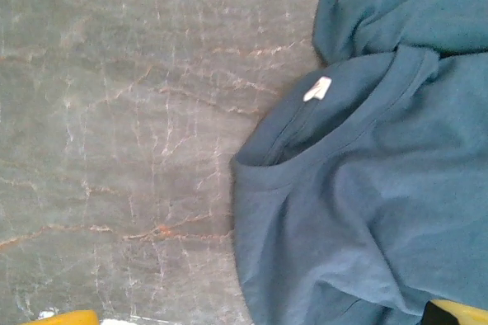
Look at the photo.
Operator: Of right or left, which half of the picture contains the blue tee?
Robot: Right.
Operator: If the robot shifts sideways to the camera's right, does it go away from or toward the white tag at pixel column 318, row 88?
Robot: Toward.
